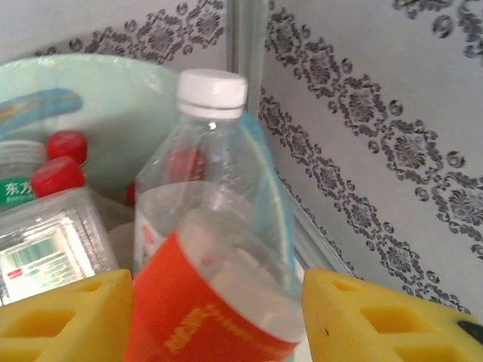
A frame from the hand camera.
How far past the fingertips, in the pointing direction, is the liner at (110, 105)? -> 18.6 cm
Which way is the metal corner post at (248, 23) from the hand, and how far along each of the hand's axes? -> right by 4.0 cm / up by 4.0 cm / forward by 35.7 cm
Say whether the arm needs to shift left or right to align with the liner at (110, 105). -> left
